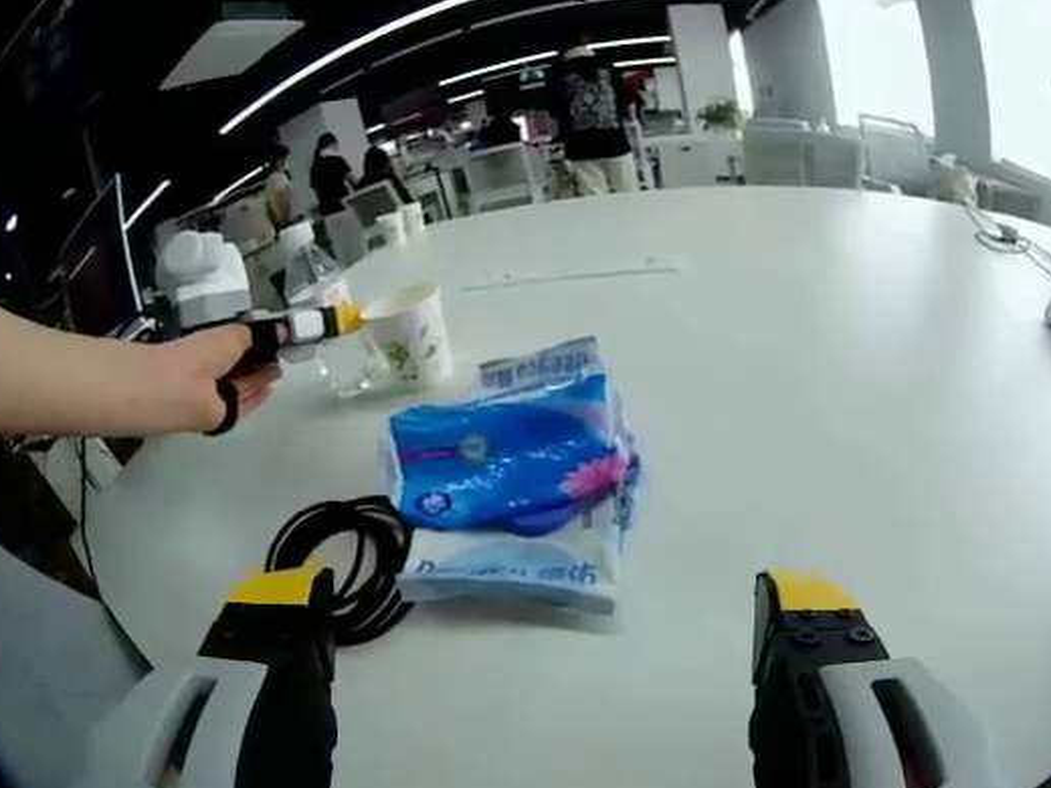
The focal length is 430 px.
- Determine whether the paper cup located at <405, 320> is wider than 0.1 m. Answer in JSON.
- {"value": false}
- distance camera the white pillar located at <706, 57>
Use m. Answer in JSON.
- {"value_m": 3.84}
